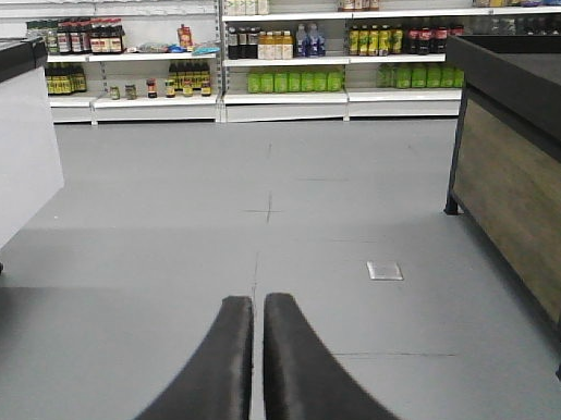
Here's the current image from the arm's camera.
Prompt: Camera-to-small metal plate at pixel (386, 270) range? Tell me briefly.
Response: About 6.6 ft.

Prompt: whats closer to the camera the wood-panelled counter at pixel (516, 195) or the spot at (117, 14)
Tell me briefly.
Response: The closer one is the wood-panelled counter at pixel (516, 195).

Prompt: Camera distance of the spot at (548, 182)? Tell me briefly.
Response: The spot at (548, 182) sits about 4.9 ft away.

